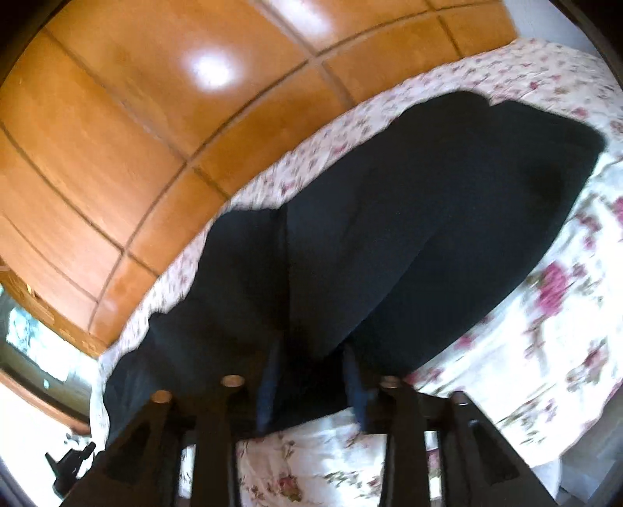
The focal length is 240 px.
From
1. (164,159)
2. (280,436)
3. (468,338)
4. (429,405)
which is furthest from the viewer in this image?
(164,159)

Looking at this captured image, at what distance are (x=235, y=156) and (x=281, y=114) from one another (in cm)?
14.5

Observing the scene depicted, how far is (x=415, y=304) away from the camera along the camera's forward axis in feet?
0.347

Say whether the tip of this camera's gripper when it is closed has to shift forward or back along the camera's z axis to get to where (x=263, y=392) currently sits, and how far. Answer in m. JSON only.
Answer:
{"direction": "back", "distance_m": 0.054}

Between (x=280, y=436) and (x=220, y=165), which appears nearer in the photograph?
(x=280, y=436)

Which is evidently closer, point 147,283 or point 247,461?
point 247,461

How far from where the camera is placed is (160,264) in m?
0.658

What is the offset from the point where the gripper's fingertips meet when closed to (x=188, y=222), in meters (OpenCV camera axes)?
(-0.332, -0.171, 0.457)

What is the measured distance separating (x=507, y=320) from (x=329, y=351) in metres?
0.088

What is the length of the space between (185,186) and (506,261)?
2.072 feet

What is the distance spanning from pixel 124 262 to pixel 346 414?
828 millimetres

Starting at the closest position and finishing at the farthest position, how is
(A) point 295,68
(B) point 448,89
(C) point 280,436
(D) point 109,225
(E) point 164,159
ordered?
1. (C) point 280,436
2. (B) point 448,89
3. (A) point 295,68
4. (E) point 164,159
5. (D) point 109,225

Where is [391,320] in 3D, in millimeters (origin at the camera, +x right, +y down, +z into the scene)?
(39, 23, 108)

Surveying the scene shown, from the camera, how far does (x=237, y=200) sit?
487 mm

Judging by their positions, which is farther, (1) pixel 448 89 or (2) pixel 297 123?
(2) pixel 297 123

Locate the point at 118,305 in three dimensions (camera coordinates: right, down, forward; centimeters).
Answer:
(-77.9, 14.1, 73.9)

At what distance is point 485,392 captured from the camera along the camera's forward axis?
7.3cm

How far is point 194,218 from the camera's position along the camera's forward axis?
1.910 feet

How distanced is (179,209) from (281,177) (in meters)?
0.340

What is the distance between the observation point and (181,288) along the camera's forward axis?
0.427 meters

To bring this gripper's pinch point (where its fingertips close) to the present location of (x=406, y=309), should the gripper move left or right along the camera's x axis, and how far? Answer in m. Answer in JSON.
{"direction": "right", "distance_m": 0.045}

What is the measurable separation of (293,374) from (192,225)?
59.8 centimetres

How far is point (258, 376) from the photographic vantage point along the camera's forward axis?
83mm

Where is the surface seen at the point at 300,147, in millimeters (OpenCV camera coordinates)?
(-18, -251, 442)

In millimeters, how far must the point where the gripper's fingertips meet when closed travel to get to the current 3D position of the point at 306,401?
36

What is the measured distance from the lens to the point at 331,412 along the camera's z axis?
4.40 inches

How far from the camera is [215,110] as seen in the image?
1.356 ft
